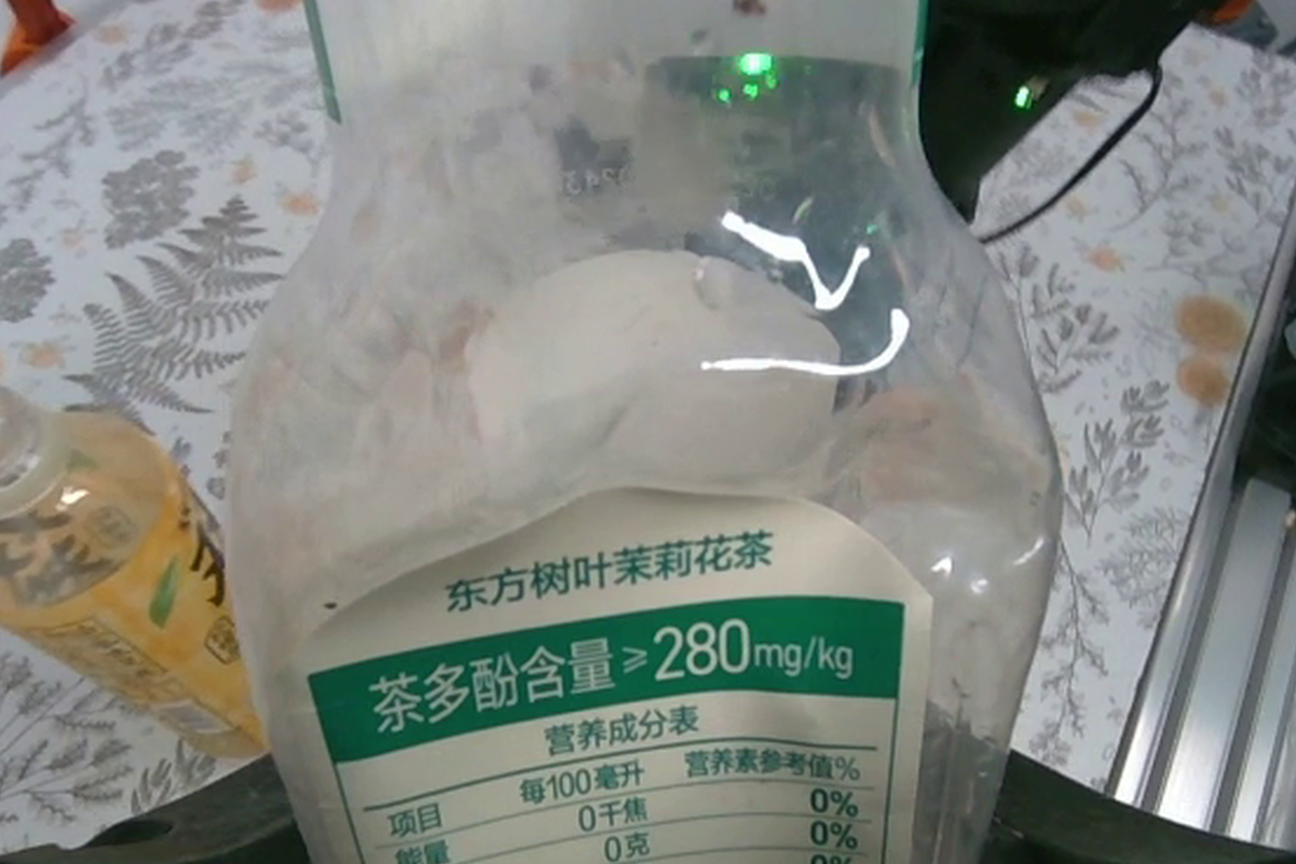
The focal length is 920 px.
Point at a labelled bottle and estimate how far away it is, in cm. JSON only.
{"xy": [71, 532], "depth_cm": 22.8}
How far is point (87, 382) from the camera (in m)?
0.457
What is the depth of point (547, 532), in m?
0.063
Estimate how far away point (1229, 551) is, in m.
0.445
